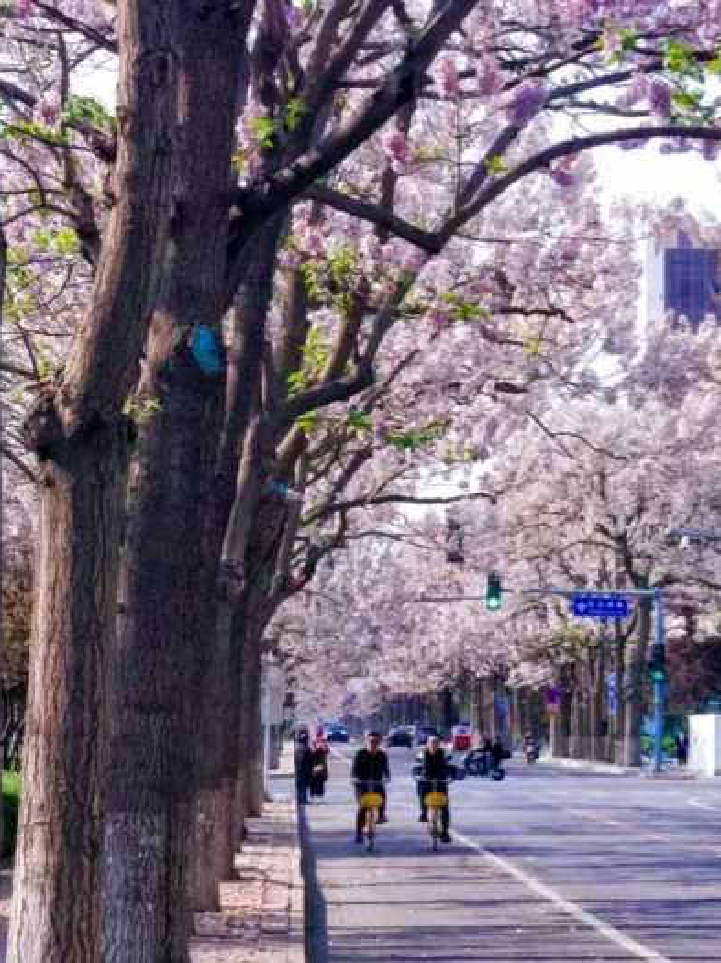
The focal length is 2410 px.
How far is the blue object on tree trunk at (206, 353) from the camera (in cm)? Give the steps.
Edges: (199, 324), (214, 376)
Actual size ≈ 27.0 cm
Size in pixels = √((214 − 199)² + (376 − 324)²) = 54 px
Depth = focal length × actual size / size in pixels = 2410 × 27.0 / 54 = 1205.0 cm
